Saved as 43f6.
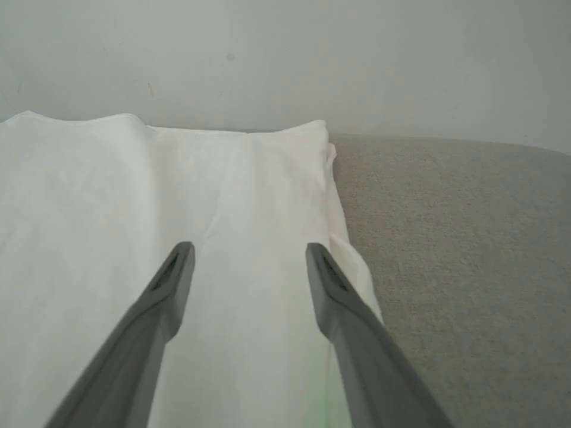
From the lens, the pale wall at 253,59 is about 38.9 centimeters away.
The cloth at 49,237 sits 16.9 centimeters from the camera.
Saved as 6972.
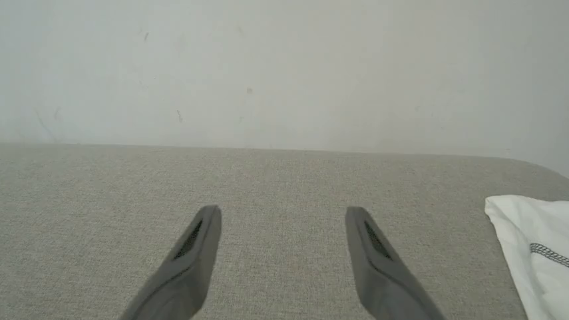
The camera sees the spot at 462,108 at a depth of 51.9 centimeters.
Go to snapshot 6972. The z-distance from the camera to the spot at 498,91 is 50.1 centimeters.
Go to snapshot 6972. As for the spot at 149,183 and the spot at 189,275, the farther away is the spot at 149,183.
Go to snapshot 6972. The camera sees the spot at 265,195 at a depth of 30.8 centimeters.
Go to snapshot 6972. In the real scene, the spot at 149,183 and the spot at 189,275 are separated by 26.6 centimeters, point to point.
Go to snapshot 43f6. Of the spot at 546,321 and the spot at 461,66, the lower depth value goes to the spot at 546,321.
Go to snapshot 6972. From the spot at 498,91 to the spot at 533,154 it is 13.9 centimeters.
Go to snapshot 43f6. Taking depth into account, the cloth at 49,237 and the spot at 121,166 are 8.7 centimeters apart.
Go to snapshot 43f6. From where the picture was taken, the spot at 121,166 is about 23.6 centimeters away.
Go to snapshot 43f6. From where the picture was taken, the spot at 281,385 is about 12.2 centimeters away.
